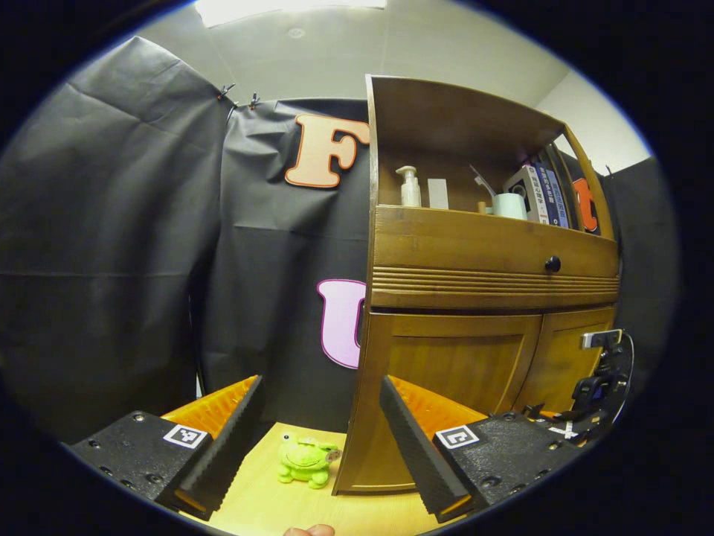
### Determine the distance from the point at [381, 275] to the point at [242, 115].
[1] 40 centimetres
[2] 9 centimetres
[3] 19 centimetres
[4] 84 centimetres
4

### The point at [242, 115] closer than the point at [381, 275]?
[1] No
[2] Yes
1

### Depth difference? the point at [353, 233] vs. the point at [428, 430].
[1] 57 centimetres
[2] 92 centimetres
1

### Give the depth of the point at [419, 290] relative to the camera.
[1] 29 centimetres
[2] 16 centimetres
1

